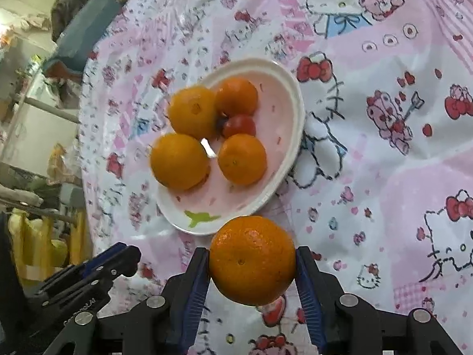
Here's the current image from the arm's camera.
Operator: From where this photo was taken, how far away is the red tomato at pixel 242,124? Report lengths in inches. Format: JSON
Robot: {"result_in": 9}
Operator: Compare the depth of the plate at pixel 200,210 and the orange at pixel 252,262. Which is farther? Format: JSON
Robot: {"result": "plate"}
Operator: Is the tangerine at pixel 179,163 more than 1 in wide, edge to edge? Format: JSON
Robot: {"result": true}
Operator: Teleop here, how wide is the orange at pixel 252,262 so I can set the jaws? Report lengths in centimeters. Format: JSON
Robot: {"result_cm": 4}
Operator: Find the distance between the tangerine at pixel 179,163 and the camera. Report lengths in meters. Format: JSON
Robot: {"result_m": 0.24}
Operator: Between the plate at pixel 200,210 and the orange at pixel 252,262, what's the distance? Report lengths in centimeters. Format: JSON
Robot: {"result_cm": 16}
